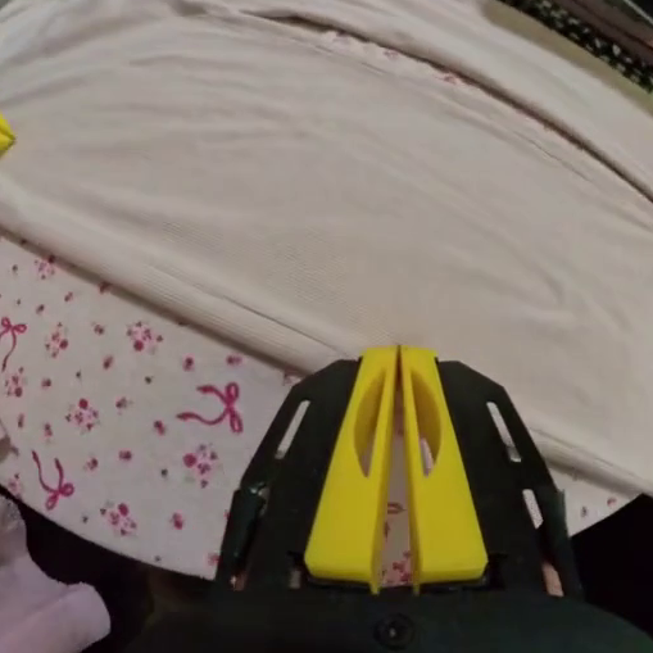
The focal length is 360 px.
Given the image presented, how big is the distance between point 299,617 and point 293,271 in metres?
0.170

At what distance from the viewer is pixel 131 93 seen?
0.241 meters

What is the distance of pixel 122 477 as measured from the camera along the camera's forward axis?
163mm

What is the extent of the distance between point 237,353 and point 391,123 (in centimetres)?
19.3

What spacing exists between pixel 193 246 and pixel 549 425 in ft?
0.755

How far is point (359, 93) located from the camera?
0.250 meters

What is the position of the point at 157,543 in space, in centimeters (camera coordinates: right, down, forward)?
(-9.1, 10.6, 15.4)

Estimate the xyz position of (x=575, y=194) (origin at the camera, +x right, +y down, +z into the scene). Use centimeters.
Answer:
(19.5, -11.2, 23.4)

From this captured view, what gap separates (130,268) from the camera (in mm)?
193

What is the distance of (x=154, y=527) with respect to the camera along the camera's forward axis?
156 mm

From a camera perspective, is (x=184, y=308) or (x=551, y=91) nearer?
(x=184, y=308)

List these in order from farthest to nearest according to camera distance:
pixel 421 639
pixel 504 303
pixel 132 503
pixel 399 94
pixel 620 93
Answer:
pixel 620 93
pixel 399 94
pixel 504 303
pixel 132 503
pixel 421 639

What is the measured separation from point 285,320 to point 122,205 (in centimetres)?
13.4

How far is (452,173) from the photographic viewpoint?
227mm

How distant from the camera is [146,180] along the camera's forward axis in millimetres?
214

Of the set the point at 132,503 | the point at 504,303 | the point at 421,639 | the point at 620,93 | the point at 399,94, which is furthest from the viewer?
the point at 620,93

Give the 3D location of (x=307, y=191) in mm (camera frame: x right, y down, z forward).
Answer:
(-13, -82, 214)

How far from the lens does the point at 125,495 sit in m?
0.160

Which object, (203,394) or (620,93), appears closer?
(203,394)

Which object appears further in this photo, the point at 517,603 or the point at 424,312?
the point at 424,312

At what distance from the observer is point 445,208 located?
21.6cm

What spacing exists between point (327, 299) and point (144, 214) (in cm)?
12.7

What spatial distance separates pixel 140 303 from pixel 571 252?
0.281 meters
